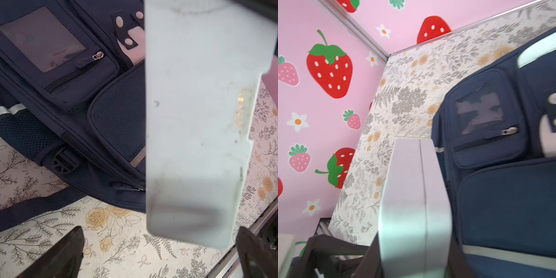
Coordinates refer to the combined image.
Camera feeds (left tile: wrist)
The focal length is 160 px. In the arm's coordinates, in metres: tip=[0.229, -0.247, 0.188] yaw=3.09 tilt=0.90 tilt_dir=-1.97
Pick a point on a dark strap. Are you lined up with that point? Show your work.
Dark strap: pixel (12, 216)
Going straight down, the gripper lands at: (156, 234)
Error right in the picture ≈ -0.129 m
Error up in the picture ≈ 0.006 m
Picture right, in the arm's axes = (cos(yaw), sin(yaw)) = (cos(3.09), sin(3.09)) = (-0.999, 0.052)
Picture up, in the arm's axes = (-sin(yaw), cos(yaw)) = (-0.052, -0.999)
Move = error right × picture right + error up × picture up = -0.129 × (-0.999, 0.052) + 0.006 × (-0.052, -0.999) = (0.129, -0.013) m
Target = tip + move = (0.229, -0.247) + (0.129, -0.013) = (0.358, -0.260) m
Length of the move = √(0.129² + (-0.013)²) = 0.130 m
Lined up (within 0.02 m)? 0.130 ≥ 0.02, so no
